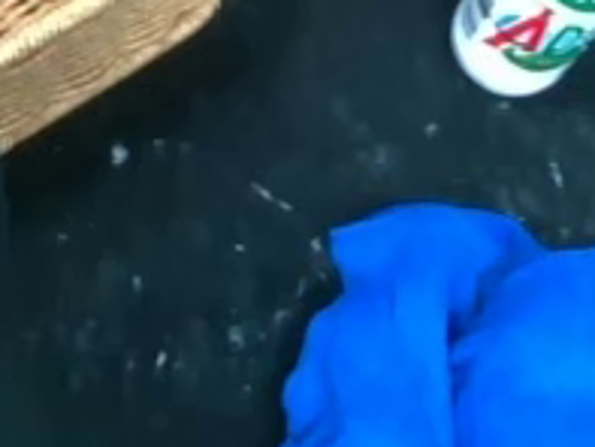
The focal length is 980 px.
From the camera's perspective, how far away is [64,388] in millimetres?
332

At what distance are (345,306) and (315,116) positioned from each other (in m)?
0.09

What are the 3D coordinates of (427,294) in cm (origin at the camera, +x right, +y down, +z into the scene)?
(4.3, 2.3, 32.3)

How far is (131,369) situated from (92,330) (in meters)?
0.02

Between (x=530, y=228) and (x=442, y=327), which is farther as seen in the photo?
(x=530, y=228)

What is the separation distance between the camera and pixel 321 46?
1.318 ft

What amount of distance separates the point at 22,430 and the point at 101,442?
0.03m

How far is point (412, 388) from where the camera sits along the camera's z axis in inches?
12.20

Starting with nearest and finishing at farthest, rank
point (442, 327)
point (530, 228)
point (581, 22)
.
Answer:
point (442, 327) → point (581, 22) → point (530, 228)

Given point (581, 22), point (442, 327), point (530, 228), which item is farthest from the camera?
point (530, 228)

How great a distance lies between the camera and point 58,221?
352 mm

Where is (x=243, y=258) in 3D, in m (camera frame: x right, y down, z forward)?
(-0.020, 0.012, 0.362)

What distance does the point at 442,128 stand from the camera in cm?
40.0

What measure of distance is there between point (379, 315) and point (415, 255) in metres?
0.03

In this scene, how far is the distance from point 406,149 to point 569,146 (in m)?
0.07

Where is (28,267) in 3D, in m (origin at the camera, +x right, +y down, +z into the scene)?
(-0.095, 0.015, 0.344)

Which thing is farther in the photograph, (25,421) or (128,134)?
(128,134)

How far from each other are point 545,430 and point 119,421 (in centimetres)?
13.9

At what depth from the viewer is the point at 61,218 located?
35.3cm

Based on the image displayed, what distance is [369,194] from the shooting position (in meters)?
0.38

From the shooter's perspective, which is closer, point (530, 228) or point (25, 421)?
point (25, 421)

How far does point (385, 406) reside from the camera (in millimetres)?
303

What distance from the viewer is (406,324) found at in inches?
12.52
